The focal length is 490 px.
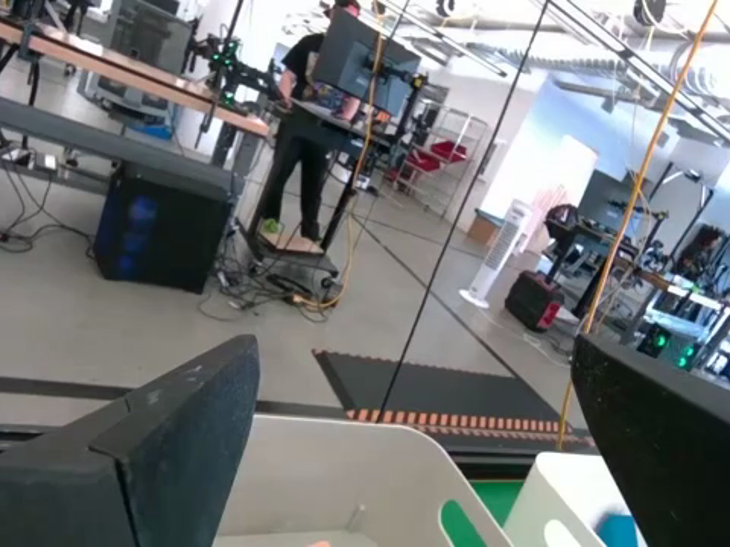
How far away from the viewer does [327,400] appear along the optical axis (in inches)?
76.49

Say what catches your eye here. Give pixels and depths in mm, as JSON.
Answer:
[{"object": "person", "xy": [312, 123], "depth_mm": 2753}]

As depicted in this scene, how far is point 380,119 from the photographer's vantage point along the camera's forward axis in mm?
2704

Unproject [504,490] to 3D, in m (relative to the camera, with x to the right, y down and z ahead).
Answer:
(0.124, 0.193, 0.433)

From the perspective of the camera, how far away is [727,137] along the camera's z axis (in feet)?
14.48

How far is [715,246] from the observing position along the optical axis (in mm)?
4311

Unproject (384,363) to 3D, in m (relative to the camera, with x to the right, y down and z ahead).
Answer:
(0.092, 0.439, 2.389)

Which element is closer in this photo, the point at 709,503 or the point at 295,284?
the point at 709,503

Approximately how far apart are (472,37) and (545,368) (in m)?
3.27

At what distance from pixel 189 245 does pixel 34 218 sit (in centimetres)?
77.3

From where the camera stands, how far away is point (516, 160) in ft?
16.38

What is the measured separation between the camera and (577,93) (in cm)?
477.2

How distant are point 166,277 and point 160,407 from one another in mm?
2346

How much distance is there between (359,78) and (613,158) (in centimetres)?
323.4

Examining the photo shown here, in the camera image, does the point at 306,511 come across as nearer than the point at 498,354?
Yes

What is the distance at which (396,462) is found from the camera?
29.4 centimetres

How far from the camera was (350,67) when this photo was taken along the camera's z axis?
8.262ft

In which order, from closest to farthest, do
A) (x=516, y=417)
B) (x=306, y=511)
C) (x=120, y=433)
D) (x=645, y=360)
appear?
(x=120, y=433) → (x=645, y=360) → (x=306, y=511) → (x=516, y=417)
